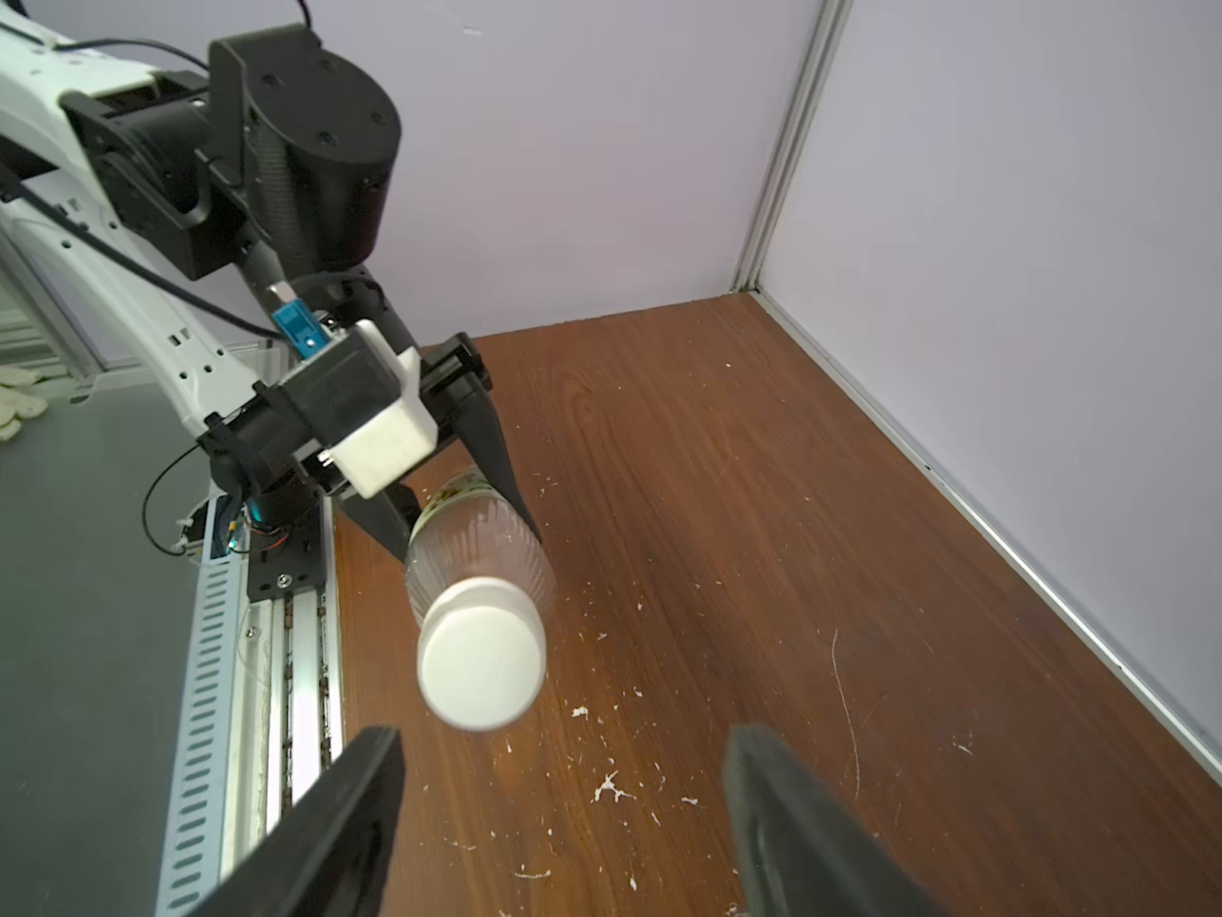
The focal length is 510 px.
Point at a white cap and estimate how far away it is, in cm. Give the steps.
Location: (480, 651)
Edges: (418, 653), (545, 653)
Span in the image = 545 - 418 = 127 px
Real span ≈ 3.9 cm
Depth = focal length × real span / span in the image = 510 × 3.9 / 127 = 15.7 cm
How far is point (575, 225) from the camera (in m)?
0.749
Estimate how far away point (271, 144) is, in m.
0.196
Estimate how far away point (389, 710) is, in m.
0.449
